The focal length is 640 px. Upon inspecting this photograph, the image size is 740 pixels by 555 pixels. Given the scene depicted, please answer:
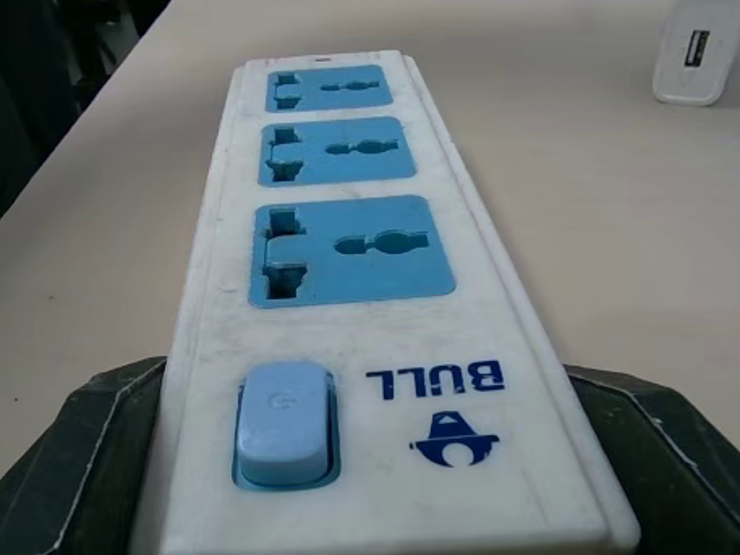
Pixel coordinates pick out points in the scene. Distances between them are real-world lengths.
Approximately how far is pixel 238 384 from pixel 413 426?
0.074 ft

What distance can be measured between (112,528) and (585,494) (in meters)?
0.05

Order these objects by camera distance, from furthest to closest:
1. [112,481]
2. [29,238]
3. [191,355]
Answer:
[29,238] → [191,355] → [112,481]

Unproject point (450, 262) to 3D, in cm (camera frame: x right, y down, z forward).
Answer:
(1.3, -0.2, 10.4)

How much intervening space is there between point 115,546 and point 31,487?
1.1 centimetres

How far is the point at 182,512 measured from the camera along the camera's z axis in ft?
0.21

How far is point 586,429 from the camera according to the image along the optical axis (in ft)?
0.25

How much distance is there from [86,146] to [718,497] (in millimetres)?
230

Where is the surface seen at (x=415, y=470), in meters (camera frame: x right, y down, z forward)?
(0.005, 0.021, 0.071)

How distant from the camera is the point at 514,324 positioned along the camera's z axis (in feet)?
0.29

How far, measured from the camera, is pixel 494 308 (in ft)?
0.30

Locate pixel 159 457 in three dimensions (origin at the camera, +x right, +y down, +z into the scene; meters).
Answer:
(-0.025, 0.021, 0.071)

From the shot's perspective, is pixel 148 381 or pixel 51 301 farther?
pixel 51 301

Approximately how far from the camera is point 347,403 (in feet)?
0.26

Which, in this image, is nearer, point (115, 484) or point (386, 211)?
point (115, 484)

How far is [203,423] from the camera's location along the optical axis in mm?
75

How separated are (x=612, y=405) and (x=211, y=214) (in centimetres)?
7.7

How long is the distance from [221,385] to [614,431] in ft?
0.16

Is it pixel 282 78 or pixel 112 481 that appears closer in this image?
pixel 112 481

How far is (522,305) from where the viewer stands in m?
0.09

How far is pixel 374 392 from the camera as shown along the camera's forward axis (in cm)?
8.0

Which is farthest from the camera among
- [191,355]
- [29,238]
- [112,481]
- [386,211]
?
[29,238]

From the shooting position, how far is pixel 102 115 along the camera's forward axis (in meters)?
0.26
